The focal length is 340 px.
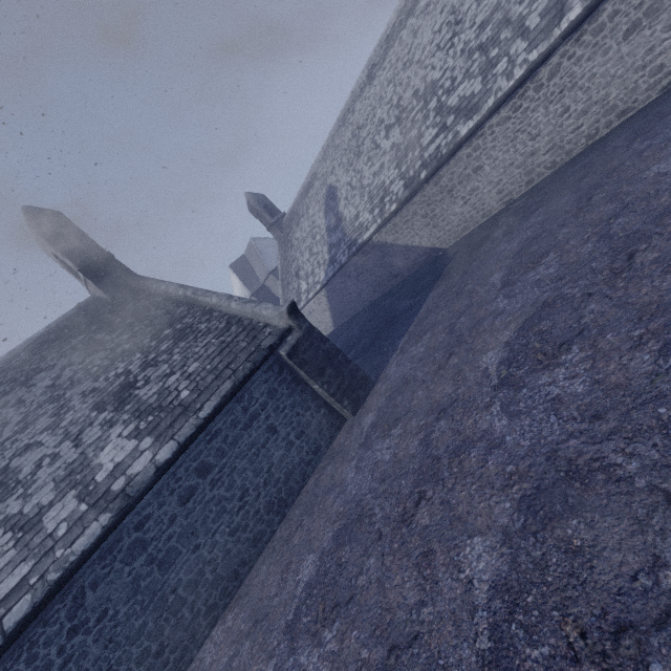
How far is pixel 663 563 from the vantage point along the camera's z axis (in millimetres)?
2332

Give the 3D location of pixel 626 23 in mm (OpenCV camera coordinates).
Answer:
(7073, -7583, 8156)

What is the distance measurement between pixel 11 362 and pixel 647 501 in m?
15.6

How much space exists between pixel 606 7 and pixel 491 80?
117 inches

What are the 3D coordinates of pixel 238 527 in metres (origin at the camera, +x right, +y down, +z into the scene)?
(-2.09, 4.15, 7.24)

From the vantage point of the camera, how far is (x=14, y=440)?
8281 millimetres

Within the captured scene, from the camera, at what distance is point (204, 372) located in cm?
848

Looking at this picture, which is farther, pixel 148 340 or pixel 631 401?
pixel 148 340

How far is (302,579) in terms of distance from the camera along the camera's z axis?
5.46 m

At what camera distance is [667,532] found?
243cm

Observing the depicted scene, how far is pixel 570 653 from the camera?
2.36 metres

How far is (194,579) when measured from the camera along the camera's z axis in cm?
664

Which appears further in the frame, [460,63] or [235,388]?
[460,63]

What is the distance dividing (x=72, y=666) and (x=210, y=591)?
2.21m

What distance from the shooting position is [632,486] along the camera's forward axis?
281 centimetres

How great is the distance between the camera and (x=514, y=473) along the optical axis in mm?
3799

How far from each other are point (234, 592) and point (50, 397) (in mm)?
7088

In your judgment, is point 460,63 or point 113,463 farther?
point 460,63

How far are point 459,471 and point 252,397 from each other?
5.24 m

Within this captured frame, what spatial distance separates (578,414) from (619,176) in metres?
6.34

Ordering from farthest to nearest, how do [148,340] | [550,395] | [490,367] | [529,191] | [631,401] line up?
[529,191] > [148,340] > [490,367] > [550,395] > [631,401]

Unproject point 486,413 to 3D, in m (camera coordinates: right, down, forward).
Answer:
(2.21, 1.14, 4.89)

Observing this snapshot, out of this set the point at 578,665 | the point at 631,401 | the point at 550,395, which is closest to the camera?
the point at 578,665
